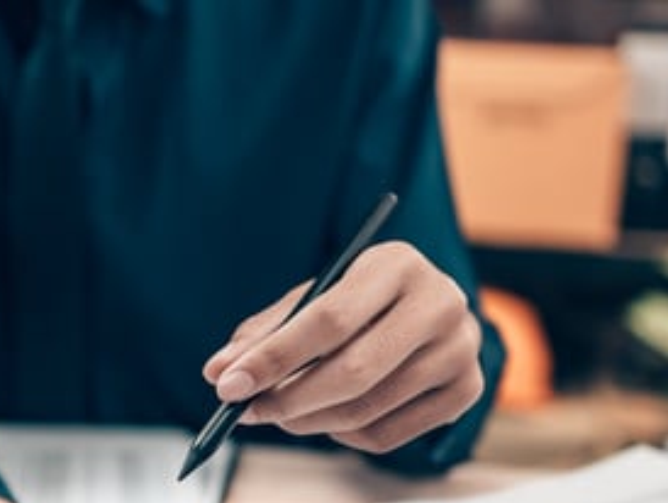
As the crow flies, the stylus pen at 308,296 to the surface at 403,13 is 32 cm.
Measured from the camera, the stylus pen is 70 cm away.
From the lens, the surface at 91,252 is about 100 cm away.
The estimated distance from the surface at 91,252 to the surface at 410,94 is 19 cm.
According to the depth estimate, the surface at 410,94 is 98 cm from the camera.
